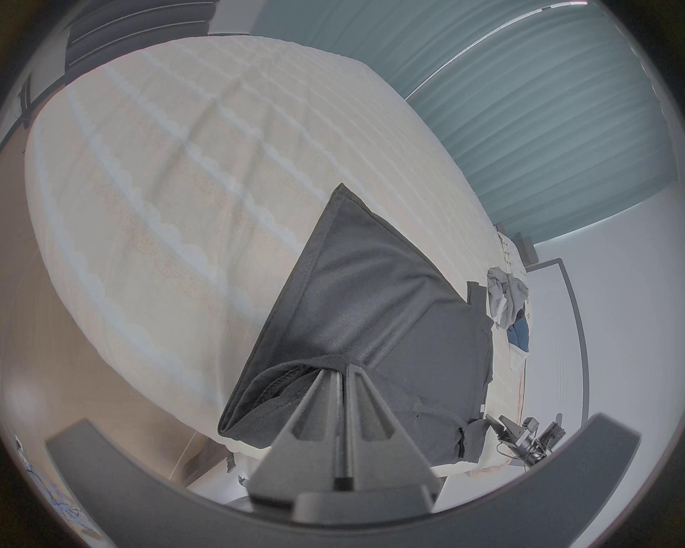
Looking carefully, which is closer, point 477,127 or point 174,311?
point 174,311

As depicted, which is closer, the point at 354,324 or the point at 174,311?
the point at 174,311

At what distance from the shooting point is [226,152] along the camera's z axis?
6.25 inches

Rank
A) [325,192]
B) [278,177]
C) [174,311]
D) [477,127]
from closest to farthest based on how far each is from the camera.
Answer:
[174,311] < [278,177] < [325,192] < [477,127]

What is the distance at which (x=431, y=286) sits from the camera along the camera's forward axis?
286 mm

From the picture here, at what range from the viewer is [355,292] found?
199 mm

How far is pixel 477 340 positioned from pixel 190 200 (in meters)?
0.577

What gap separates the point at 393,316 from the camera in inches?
8.61

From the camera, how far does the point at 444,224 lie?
0.433m

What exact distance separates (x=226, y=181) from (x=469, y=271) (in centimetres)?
57.6

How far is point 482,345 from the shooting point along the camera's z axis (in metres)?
0.391

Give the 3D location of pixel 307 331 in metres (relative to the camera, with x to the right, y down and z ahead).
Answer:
(-0.030, 0.052, 0.161)

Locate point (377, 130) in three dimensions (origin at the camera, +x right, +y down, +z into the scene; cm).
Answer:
(9.0, -35.2, 37.8)

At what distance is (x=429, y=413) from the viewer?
21.3cm

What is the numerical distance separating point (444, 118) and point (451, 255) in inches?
52.85

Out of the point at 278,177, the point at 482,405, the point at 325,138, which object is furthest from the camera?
the point at 482,405

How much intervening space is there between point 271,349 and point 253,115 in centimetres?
28.6

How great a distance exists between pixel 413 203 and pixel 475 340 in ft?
1.151

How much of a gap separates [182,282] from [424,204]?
0.449 m

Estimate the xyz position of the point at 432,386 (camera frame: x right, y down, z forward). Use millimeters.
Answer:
(144, 177, 245)

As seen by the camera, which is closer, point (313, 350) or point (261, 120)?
point (313, 350)

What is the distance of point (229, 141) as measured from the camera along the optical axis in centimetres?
16.2

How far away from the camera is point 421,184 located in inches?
16.45
